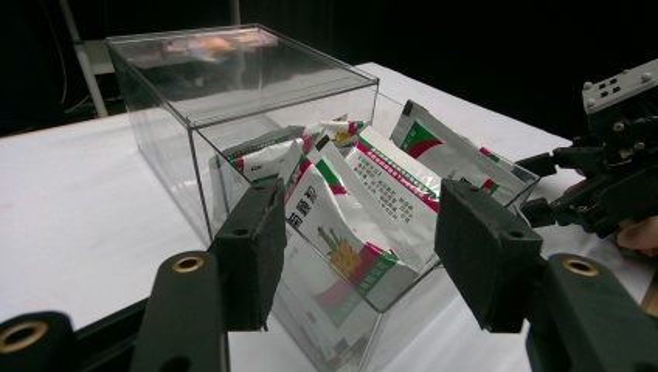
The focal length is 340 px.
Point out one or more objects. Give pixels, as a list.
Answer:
- sachets (349,216)
- box (233,76)

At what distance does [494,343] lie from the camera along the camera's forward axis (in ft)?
0.911

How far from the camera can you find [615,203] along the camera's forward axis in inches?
11.61

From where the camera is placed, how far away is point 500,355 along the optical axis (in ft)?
0.889

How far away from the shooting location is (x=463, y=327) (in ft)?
0.952
